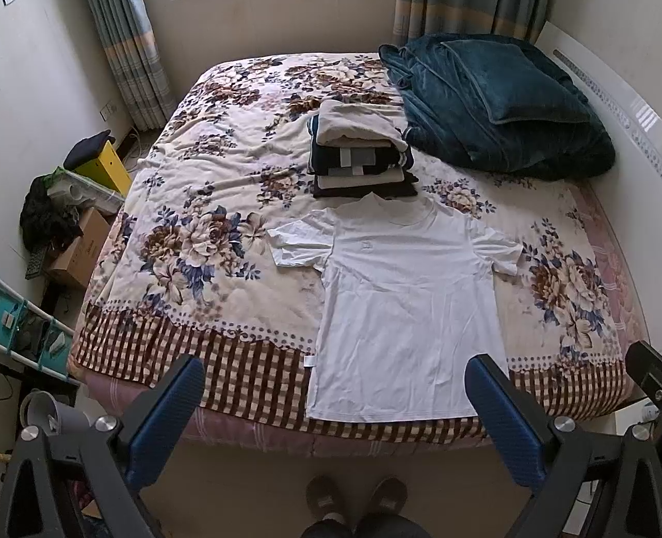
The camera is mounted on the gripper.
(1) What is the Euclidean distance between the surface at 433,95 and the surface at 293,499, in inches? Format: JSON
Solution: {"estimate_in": 61.5}
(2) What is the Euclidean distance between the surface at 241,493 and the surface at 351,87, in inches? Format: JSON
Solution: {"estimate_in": 66.5}
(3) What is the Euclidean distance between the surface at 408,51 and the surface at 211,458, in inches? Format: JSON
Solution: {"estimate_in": 75.7}
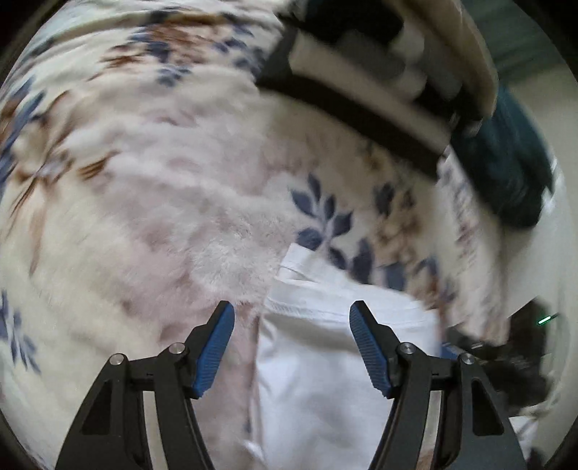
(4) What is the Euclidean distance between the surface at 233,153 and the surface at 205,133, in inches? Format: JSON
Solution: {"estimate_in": 1.1}
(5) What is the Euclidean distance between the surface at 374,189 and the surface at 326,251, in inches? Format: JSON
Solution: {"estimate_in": 4.0}
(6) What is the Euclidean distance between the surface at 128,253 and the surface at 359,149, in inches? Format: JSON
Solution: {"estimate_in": 9.4}
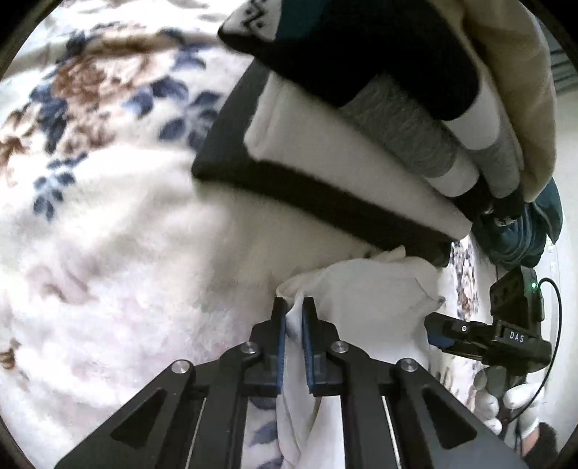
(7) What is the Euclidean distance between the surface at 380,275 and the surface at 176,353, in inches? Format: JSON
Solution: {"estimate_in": 7.3}
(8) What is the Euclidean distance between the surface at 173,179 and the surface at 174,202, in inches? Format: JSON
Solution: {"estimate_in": 0.7}
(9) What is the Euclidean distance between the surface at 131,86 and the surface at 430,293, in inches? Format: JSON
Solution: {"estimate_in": 15.4}
